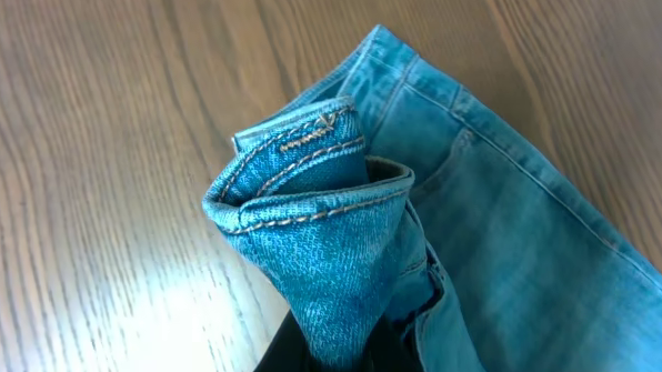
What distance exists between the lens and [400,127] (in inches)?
10.92

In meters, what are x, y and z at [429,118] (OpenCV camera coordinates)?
(0.076, -0.053, 0.279)

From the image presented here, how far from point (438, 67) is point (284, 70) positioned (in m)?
0.124

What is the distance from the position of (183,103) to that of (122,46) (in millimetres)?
68

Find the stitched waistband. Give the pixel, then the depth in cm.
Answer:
(301, 213), 6.6 cm

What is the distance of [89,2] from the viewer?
0.931 ft

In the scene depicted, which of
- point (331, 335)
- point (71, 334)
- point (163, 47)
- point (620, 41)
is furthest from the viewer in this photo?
point (620, 41)

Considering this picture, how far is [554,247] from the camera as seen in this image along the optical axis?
0.885 ft

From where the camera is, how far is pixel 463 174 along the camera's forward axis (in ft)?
0.900

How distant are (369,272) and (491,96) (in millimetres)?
267

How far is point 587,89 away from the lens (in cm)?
29.7

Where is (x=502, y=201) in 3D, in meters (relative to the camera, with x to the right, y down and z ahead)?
(0.131, 0.012, 0.273)

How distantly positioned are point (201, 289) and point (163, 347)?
0.045 meters

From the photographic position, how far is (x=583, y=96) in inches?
11.64

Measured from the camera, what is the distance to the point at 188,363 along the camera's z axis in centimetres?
24.5

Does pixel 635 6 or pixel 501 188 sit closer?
pixel 501 188

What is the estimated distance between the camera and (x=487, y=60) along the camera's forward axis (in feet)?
0.970

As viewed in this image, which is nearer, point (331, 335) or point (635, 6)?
point (331, 335)
